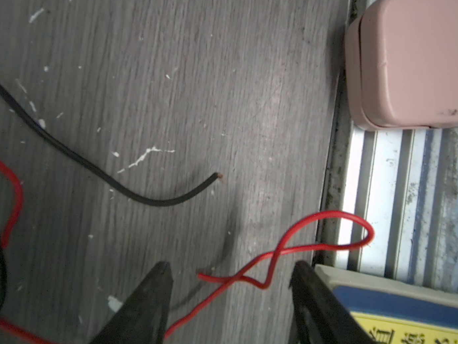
Question: Left or right of the claw is the blue book located at x=420, y=320?
Answer: right

Question: Left or right of the claw is the pink case located at x=447, y=57?
Answer: right

Question: Up or down in the image to point at the blue book located at x=420, y=320?
Answer: down

